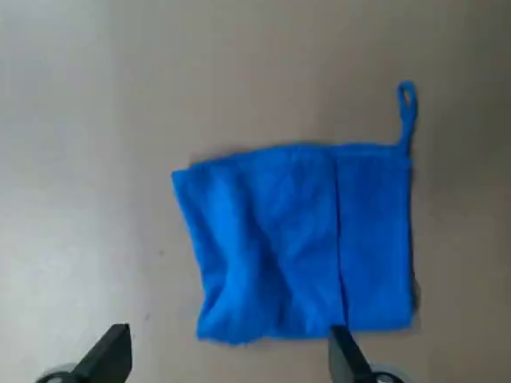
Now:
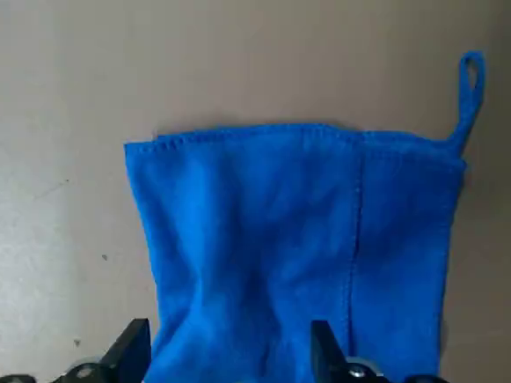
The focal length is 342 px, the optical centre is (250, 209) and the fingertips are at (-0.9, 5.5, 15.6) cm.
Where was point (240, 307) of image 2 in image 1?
[260, 279]
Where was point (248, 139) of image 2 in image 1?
[254, 160]
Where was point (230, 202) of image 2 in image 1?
[247, 205]
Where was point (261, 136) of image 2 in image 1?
[263, 157]
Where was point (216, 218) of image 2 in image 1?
[239, 218]
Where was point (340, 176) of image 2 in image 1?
[321, 180]
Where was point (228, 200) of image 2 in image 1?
[245, 204]
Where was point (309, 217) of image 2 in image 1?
[302, 211]
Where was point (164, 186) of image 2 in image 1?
[200, 198]
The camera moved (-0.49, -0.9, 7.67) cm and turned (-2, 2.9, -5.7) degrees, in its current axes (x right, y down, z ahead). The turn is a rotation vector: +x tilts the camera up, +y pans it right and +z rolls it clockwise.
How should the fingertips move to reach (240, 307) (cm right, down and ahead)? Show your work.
Match in image 1: (260, 279)
Lens distortion: small
With the camera's turn undone = (260, 279) rotated by (2, -2.9, 5.7) degrees = (236, 266)
Parallax in y = 266 - 307 = -41 px
Pixels from centre = 266 - 209 = 57 px
Depth = (focal length * move down - pixels from centre * move ahead) / parallax = (342 * (-0.9) - 57 * 7.67) / (-41) = (-307.8 - 437.19) / (-41) = -744.99 / (-41) = 18.2 cm
Right of the camera = (x - centre x) * depth / focal length = (240 - 250) * 18.2 / 342 = -0.5 cm
Down from the camera = (y - centre y) * depth / focal length = (307 - 209) * 18.2 / 342 = 5.2 cm
From the fingertips = (right, down, depth) - fingertips = (-0.5, 5.2, 18.2) - (-0.9, 5.5, 15.6) = (0.4, -0.3, 2.6) cm
Between the fingers? no
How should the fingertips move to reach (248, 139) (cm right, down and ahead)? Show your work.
Match in image 1: (254, 160)
Lens distortion: small, but there's too little parallax to triangulate reliably
Depth ~ 17.3 cm
Right of the camera = (x - centre x) * depth / focal length = (248 - 250) * 17.3 / 342 = -0.1 cm
Down from the camera = (y - centre y) * depth / focal length = (139 - 209) * 17.3 / 342 = -3.5 cm
From the fingertips = (right, down, depth) - fingertips = (-0.1, -3.5, 17.3) - (-0.9, 5.5, 15.6) = (0.8, -9.0, 1.7) cm
Between the fingers? no
